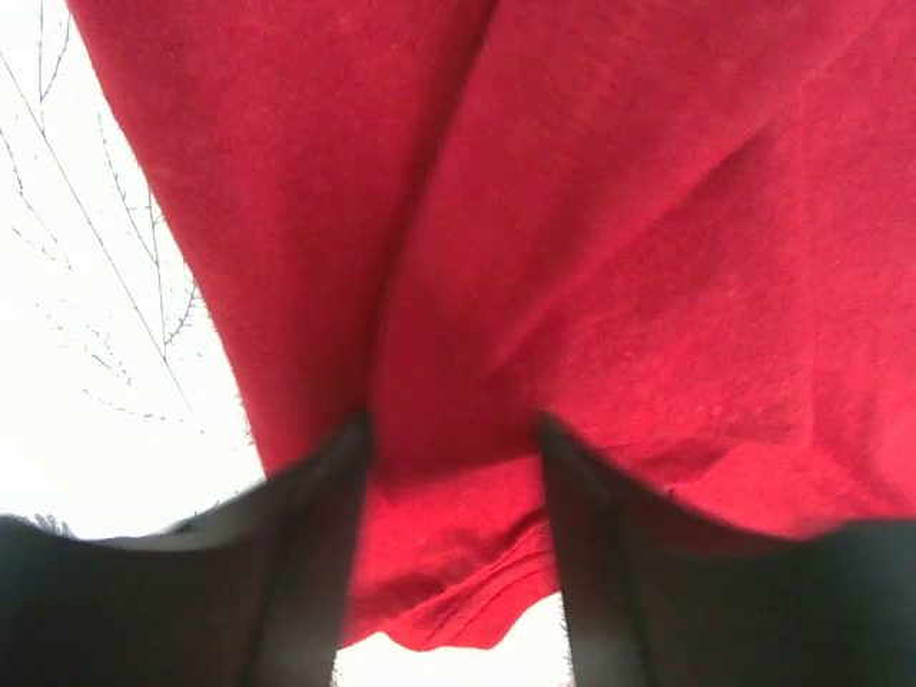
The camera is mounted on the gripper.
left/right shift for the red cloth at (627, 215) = 1.4 inches right
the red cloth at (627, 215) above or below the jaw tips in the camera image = above
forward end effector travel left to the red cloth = 0.5 inches
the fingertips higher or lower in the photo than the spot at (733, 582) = higher
